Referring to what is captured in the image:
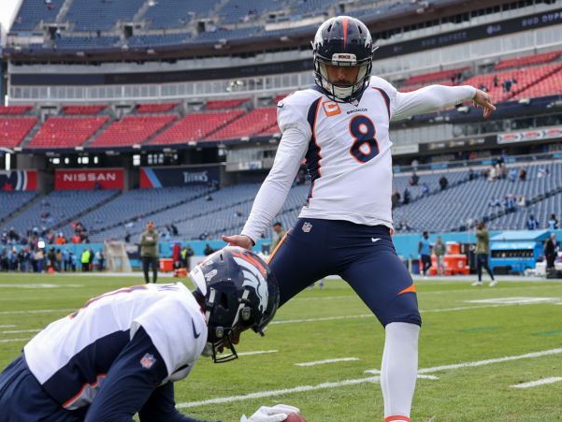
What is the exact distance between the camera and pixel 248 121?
208 ft

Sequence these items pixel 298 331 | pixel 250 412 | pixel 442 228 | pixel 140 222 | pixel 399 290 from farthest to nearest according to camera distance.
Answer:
1. pixel 140 222
2. pixel 442 228
3. pixel 298 331
4. pixel 250 412
5. pixel 399 290

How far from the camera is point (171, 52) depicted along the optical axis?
6952 cm

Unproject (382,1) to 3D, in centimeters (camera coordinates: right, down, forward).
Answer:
(713, -1467, 6071)

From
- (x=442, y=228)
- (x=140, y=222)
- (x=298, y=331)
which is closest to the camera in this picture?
(x=298, y=331)

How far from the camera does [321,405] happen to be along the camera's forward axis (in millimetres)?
5561

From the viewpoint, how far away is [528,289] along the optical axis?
19.6 meters

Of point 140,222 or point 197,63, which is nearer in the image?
point 140,222

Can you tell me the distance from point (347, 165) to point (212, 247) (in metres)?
37.9

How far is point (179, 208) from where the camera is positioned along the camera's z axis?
199ft

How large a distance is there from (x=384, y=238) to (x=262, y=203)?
24.8 inches

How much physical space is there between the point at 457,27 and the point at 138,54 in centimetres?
2629

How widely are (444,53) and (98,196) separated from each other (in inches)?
1083

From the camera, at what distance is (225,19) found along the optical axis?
69875 mm

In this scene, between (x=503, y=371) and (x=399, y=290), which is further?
(x=503, y=371)

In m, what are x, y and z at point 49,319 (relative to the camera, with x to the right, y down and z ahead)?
(-3.41, 1.61, 13.38)

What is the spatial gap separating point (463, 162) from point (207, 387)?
4650 centimetres

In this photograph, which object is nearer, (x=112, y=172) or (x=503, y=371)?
(x=503, y=371)

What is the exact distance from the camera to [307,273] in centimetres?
425

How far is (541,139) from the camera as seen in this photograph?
154 ft

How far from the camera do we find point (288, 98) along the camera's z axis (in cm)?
433

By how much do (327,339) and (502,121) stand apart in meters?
41.8

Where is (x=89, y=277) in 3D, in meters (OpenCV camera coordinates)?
(-7.07, 2.48, 33.46)
